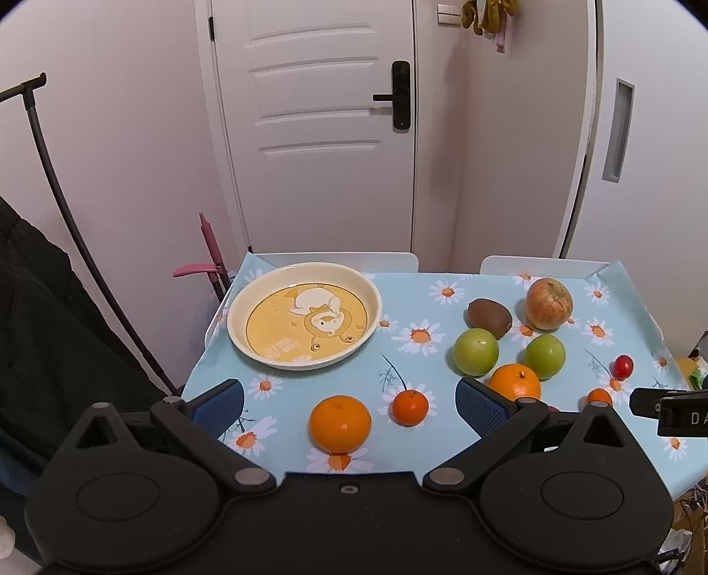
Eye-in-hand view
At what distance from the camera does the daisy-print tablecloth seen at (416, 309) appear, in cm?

46.0

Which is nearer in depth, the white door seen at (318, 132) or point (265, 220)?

white door seen at (318, 132)

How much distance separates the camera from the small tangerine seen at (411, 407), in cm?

31.2

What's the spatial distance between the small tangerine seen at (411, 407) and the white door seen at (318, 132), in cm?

116.2

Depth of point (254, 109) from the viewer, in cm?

109.4

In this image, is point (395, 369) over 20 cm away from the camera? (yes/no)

yes

